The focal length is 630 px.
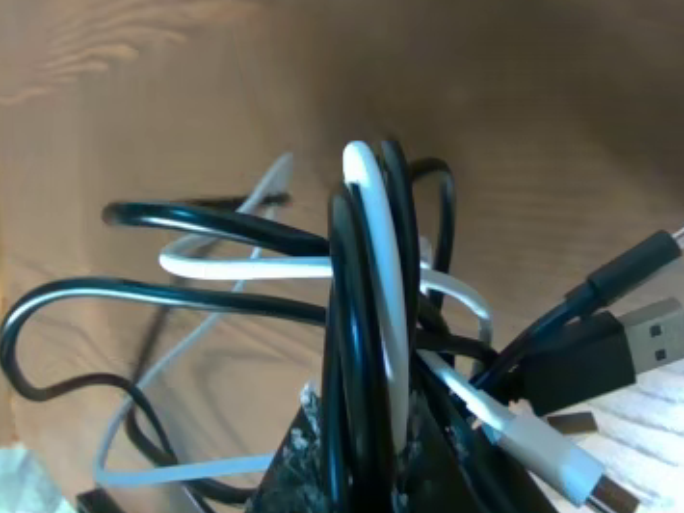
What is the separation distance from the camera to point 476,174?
0.723 ft

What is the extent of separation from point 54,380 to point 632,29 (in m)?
0.68

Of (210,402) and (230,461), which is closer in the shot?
(230,461)

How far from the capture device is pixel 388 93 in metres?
0.25

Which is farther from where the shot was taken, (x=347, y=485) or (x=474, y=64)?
(x=474, y=64)

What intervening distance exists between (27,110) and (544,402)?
69.4 centimetres

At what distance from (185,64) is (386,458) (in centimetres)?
34.9

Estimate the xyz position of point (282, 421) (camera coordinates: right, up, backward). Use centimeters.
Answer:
(-3.2, -8.8, -33.6)

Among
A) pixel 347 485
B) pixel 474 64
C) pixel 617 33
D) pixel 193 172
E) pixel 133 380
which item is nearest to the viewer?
pixel 347 485

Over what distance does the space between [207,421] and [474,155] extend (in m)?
0.27

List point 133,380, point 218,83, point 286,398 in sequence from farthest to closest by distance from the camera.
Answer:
point 133,380 → point 218,83 → point 286,398

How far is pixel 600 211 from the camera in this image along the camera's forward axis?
0.612ft

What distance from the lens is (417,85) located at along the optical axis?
0.780 feet

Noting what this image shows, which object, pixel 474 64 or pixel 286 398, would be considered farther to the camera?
pixel 286 398

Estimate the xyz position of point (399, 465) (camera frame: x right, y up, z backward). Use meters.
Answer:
(0.007, -0.026, -0.079)

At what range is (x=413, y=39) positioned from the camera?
0.24m

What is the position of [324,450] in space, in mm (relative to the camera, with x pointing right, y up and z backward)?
(-2, -24, -79)

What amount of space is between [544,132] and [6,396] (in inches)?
35.84

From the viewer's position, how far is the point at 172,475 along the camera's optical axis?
451 millimetres

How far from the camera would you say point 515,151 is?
0.21m

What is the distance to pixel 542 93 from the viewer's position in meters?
0.20

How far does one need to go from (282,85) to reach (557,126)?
154mm

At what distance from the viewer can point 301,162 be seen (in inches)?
11.83
